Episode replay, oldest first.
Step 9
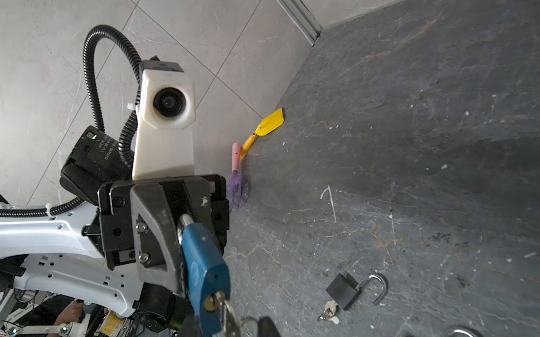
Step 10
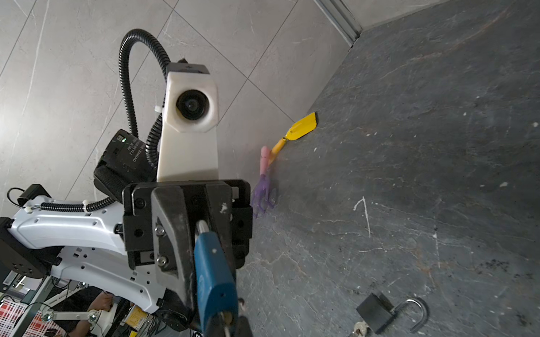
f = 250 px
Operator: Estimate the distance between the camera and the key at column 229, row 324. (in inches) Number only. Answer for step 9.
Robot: 4
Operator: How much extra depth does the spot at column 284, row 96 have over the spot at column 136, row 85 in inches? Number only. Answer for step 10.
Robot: 6
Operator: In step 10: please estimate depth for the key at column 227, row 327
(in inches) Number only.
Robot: 3
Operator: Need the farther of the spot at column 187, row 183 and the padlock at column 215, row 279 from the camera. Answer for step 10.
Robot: spot at column 187, row 183
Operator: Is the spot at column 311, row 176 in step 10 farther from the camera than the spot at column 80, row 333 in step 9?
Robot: No.
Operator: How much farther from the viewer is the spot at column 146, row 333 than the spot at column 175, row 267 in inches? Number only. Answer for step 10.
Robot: 23
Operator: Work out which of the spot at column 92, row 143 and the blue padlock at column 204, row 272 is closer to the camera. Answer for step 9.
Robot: blue padlock at column 204, row 272
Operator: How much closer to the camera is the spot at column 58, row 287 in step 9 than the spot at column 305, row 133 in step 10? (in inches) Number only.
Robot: 14
